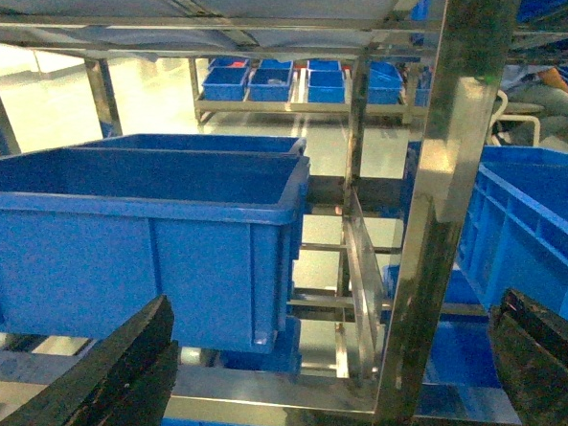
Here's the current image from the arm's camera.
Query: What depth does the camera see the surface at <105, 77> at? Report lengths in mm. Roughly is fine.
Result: 1006
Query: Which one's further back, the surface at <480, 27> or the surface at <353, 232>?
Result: surface at <353, 232>
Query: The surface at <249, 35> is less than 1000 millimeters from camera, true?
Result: Yes
